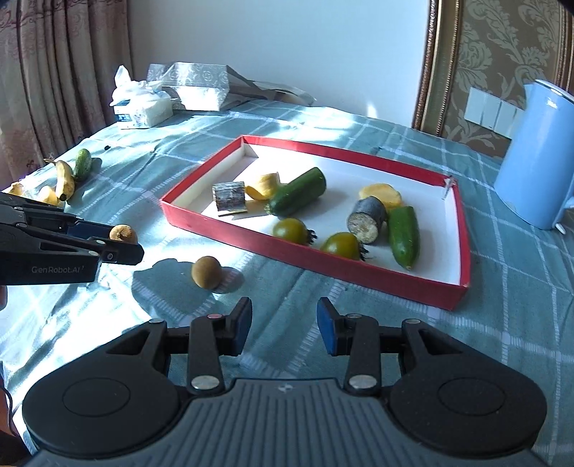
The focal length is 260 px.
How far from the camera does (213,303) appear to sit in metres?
0.22

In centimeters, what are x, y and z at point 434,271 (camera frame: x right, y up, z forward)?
(14.8, -3.2, 23.3)

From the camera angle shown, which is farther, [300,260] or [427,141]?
[427,141]

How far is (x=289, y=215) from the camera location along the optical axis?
0.956ft

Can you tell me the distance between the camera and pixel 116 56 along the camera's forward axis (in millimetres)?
836

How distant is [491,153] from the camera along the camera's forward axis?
20.43 inches

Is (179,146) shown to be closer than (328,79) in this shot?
Yes

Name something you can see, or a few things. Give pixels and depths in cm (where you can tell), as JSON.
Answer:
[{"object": "small cucumber", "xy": [83, 163], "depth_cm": 37.5}, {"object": "blue kettle", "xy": [535, 155]}]

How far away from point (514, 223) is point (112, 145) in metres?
0.79

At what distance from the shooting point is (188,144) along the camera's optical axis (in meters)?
0.45

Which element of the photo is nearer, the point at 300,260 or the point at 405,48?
the point at 300,260

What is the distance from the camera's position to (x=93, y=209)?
31.3 centimetres

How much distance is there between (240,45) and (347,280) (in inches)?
33.66

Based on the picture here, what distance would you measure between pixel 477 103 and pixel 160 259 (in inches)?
28.40

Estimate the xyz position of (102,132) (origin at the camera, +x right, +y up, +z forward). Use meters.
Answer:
(-0.500, 0.293, 0.572)

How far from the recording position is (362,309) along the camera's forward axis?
0.21 meters

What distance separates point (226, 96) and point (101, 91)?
2.553 ft

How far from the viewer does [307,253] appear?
22.4 cm
